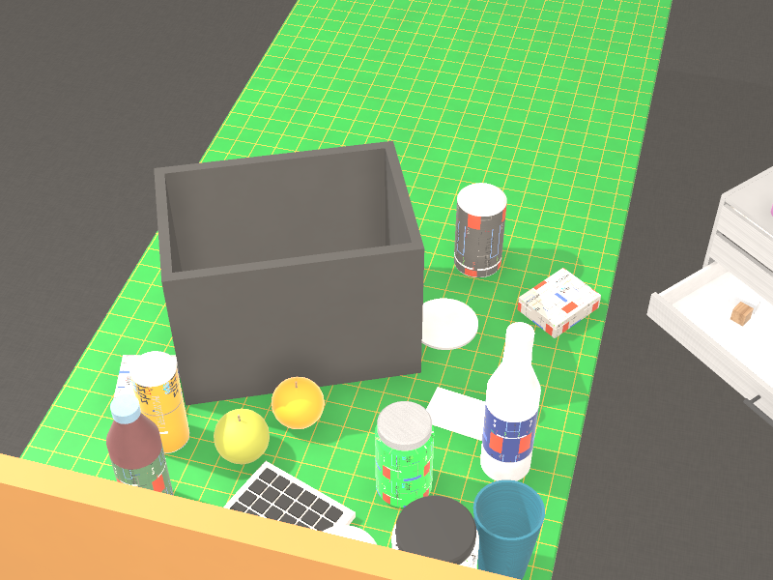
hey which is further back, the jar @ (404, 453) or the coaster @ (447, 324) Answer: the coaster
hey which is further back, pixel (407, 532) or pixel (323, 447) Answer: pixel (323, 447)
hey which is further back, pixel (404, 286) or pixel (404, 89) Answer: pixel (404, 89)
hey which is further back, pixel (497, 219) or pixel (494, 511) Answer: pixel (497, 219)
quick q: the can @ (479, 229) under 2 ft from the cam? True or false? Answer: false
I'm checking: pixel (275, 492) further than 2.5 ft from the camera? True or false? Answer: true
